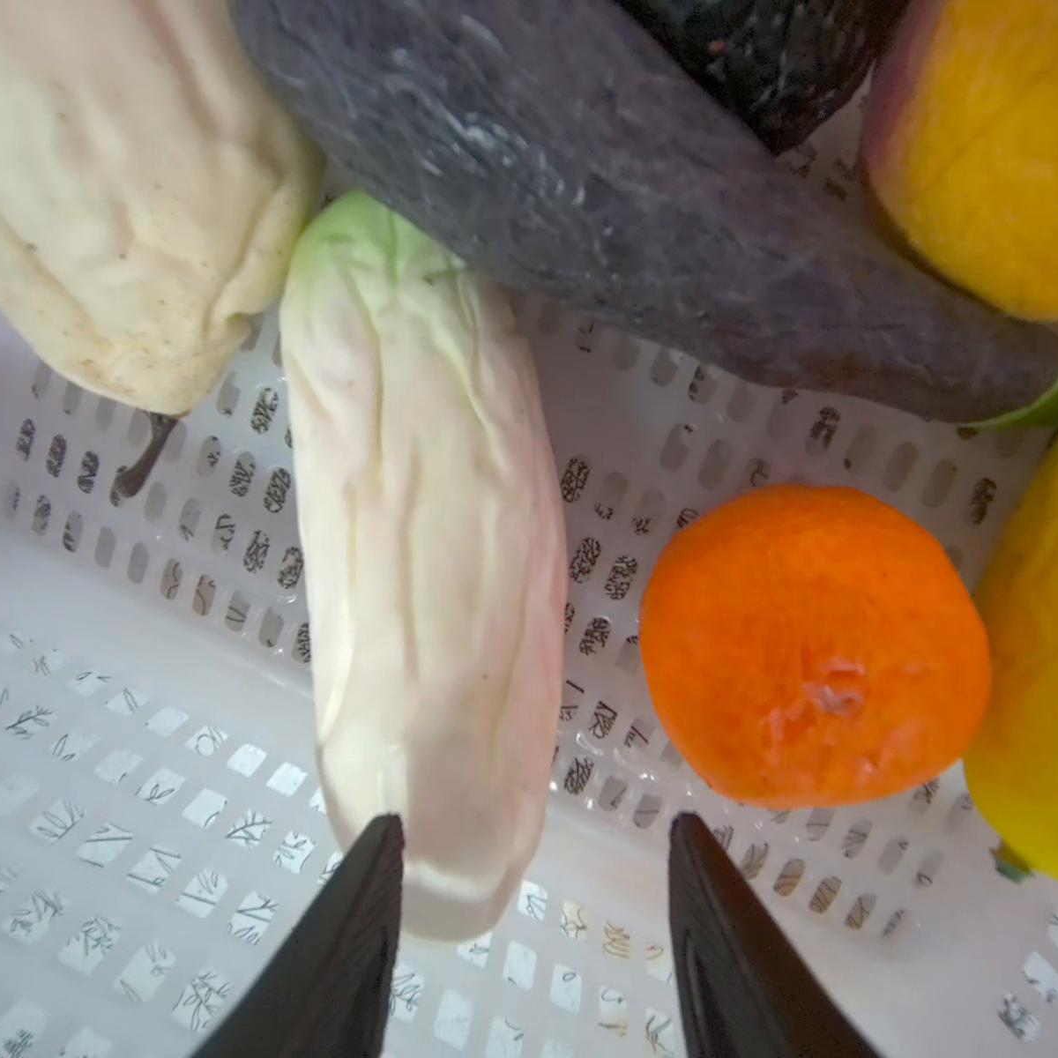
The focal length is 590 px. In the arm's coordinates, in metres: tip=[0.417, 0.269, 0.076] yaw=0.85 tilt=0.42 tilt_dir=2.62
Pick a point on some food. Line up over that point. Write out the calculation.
Food: pixel (812, 637)
Where the gripper would land: (537, 800)
Error right in the image ≈ 0.045 m
Error up in the image ≈ 0.032 m
Image right, in the arm's axes = (cos(yaw), sin(yaw)) = (cos(0.85), sin(0.85)) = (0.660, 0.751)
Image up, in the arm's axes = (-sin(yaw), cos(yaw)) = (-0.751, 0.660)
Move = error right × image right + error up × image up = 0.045 × (0.660, 0.751) + 0.032 × (-0.751, 0.660) = (0.006, 0.055) m
New position = tip + move = (0.417, 0.269) + (0.006, 0.055) = (0.423, 0.324) m
Distance to move = √(0.006² + 0.055²) = 0.055 m
Lined up already (within 0.02 m)? 0.055 ≥ 0.02, so no
